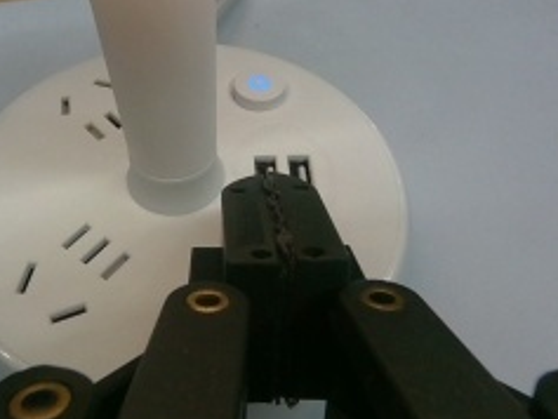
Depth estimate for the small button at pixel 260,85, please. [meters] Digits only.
0.15
